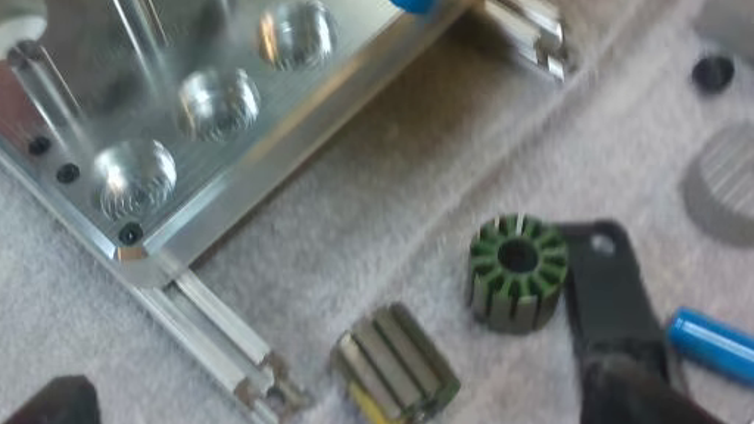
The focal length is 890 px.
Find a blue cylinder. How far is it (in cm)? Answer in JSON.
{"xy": [706, 340], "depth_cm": 35.9}
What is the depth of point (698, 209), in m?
0.392
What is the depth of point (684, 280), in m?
0.387
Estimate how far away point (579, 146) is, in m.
0.426
